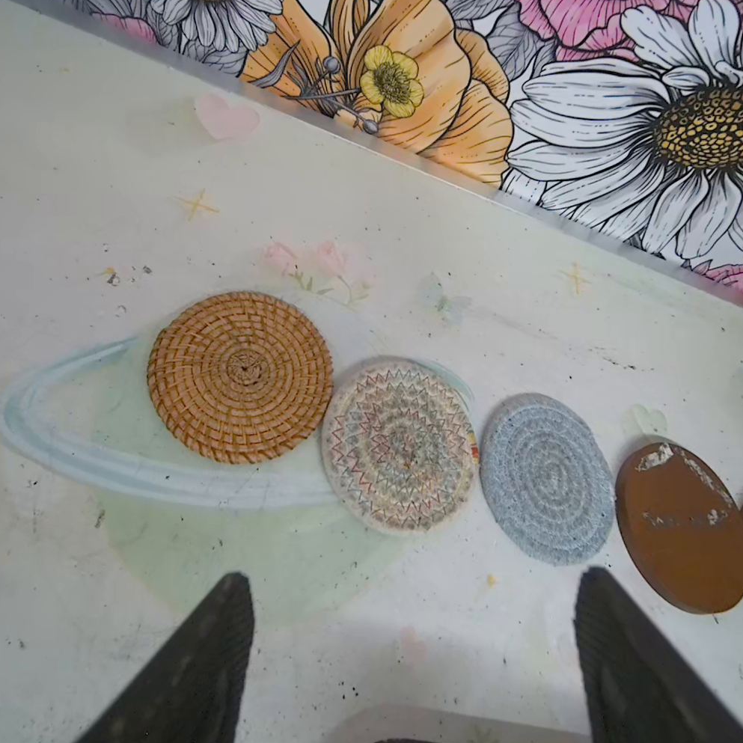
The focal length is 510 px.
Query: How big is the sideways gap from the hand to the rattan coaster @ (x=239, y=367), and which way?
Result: left: 0.107 meters
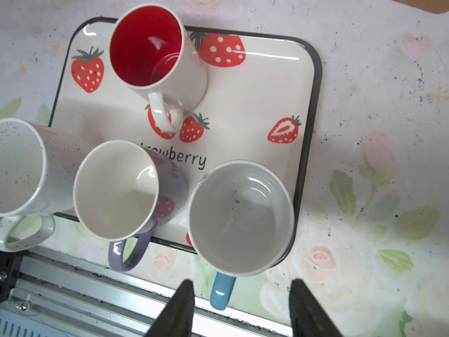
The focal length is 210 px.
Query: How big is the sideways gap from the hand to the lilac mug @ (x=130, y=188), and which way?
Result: left: 0.138 meters
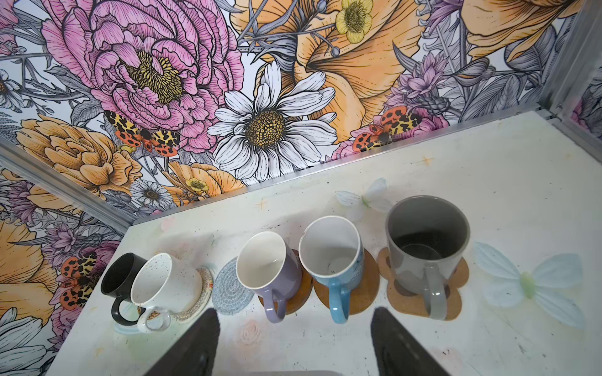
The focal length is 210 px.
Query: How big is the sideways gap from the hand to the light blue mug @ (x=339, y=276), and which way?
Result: right: 0.055 meters
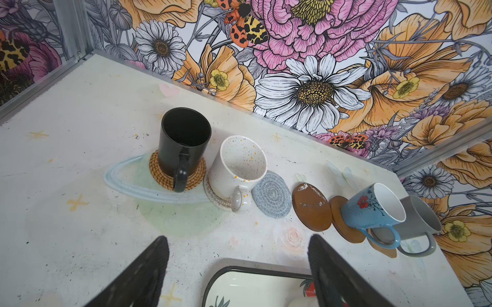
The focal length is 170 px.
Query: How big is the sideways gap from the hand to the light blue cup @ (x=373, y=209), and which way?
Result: right: 0.285 meters
